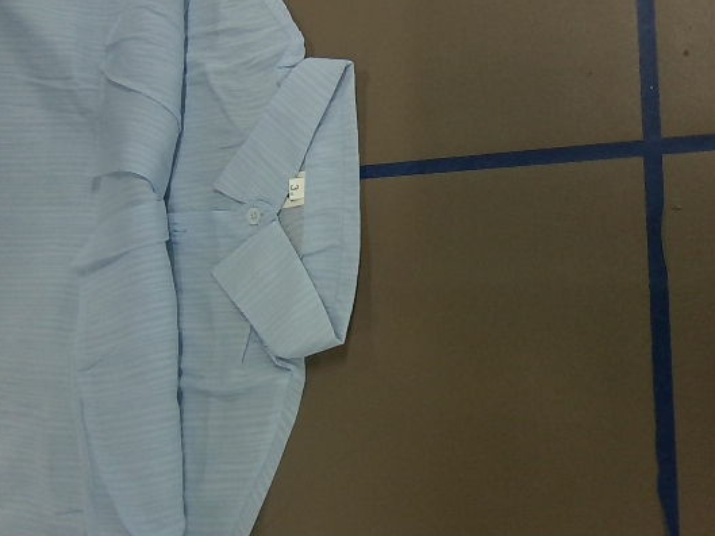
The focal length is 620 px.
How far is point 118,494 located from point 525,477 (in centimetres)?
27.7

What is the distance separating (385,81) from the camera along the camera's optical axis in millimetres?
431

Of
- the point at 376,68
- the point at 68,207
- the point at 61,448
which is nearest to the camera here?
the point at 376,68

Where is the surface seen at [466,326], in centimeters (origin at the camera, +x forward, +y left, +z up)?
(37.8, -6.6, -3.5)

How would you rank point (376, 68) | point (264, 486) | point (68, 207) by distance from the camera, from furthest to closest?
1. point (68, 207)
2. point (376, 68)
3. point (264, 486)

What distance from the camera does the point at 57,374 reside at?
0.487 m

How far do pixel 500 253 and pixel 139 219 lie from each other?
0.271 metres

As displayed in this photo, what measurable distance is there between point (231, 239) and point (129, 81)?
174 millimetres

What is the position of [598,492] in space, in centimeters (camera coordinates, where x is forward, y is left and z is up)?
(33.6, -12.9, -12.1)

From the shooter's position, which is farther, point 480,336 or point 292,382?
point 292,382

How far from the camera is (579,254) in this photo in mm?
361

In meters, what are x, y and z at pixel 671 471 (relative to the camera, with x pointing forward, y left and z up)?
(0.325, -0.164, -0.107)

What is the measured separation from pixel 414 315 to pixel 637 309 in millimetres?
130

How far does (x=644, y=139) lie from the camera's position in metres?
0.360

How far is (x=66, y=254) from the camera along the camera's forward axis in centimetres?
50.7

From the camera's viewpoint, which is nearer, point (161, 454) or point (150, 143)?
point (161, 454)

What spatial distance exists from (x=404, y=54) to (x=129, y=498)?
1.180 ft

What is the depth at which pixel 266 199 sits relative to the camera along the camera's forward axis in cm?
44.6

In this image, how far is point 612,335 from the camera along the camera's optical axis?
34.7 centimetres

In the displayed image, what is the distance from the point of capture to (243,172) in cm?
45.8

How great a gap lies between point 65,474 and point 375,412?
24.2 cm

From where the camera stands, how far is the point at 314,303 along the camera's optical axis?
0.415 metres

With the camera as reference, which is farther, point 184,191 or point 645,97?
point 184,191
